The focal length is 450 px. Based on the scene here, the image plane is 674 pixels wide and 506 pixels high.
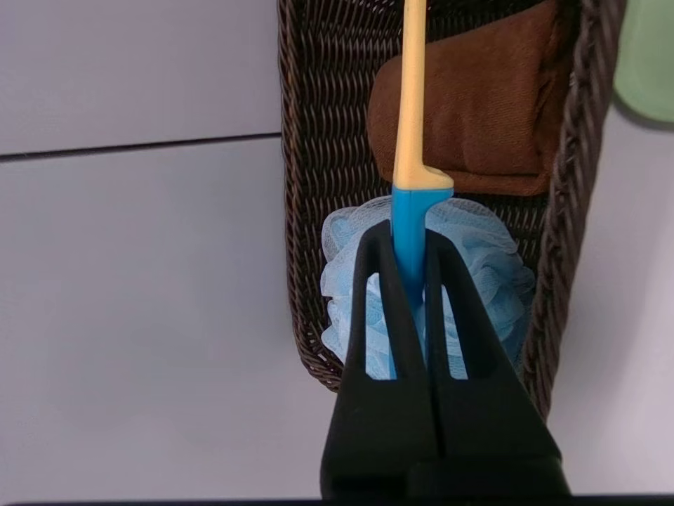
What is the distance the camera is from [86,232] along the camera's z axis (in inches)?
9.95

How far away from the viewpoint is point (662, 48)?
0.216 meters

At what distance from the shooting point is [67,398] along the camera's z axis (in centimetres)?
27.0

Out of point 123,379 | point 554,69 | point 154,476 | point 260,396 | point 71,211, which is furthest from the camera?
point 260,396

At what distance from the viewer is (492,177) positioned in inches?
9.94

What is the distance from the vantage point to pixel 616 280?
26.2cm

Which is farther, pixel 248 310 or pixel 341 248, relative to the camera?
pixel 248 310

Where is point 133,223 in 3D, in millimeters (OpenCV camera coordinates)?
(-115, -17, 267)

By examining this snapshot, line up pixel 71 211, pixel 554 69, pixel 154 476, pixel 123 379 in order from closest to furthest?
pixel 554 69 → pixel 71 211 → pixel 123 379 → pixel 154 476

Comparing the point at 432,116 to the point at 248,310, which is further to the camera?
the point at 248,310

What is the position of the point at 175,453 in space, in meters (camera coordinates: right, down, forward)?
(-0.114, 0.142, 0.328)

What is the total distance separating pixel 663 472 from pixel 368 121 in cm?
29.2

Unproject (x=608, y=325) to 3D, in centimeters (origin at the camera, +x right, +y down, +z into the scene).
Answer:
(17.3, 4.6, 27.3)

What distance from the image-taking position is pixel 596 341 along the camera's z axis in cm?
28.1

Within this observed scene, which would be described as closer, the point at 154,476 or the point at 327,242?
the point at 327,242

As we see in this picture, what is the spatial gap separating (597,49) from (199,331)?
10.85 inches

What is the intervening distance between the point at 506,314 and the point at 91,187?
0.231 m

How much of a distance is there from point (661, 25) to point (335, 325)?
0.780 feet

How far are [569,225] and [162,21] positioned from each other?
0.750ft

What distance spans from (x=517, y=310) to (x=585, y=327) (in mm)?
79

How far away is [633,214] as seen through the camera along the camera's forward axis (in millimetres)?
247

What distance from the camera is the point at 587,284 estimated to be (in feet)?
0.912

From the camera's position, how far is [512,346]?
23.7 centimetres
